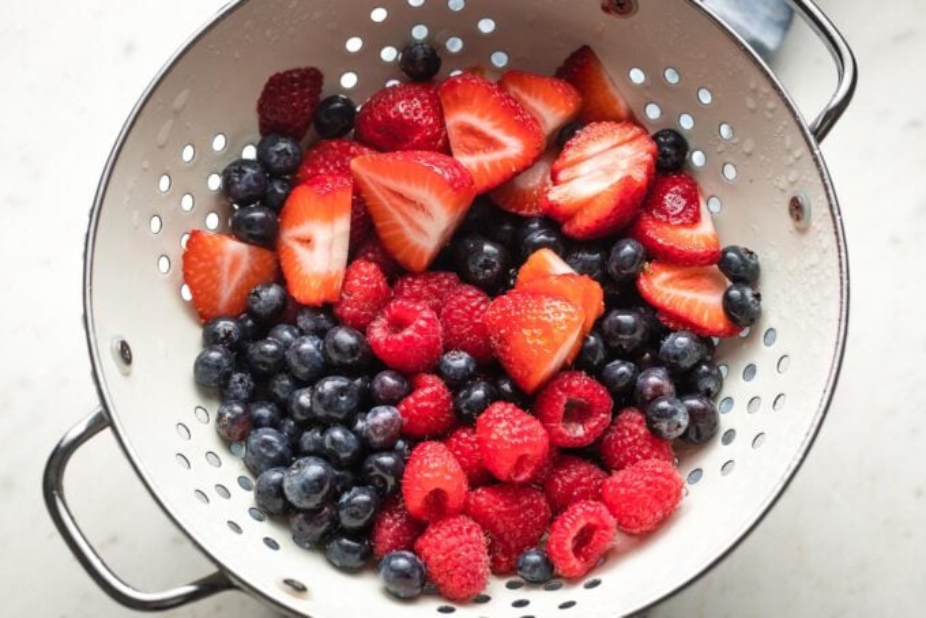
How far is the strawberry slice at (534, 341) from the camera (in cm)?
41.2
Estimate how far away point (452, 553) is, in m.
0.391
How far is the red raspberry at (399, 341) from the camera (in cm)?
41.9
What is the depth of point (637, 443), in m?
0.418
